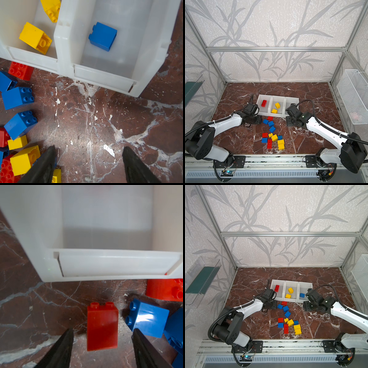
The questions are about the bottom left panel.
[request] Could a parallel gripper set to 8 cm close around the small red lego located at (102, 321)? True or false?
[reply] true
